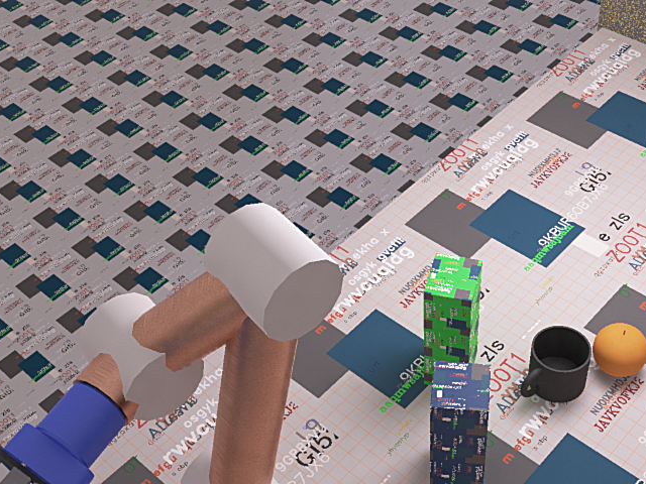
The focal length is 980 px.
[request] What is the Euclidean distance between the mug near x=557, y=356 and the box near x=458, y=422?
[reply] 1.1 ft
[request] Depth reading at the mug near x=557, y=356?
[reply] 4.9 ft
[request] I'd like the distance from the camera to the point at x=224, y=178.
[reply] 9.5 ft
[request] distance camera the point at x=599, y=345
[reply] 4.7 ft
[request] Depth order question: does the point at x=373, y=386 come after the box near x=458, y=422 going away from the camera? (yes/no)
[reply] Yes
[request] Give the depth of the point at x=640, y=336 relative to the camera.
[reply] 4.7 ft
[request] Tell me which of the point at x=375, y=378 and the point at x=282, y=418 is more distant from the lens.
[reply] The point at x=375, y=378
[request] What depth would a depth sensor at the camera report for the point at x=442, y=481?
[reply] 4.4 ft
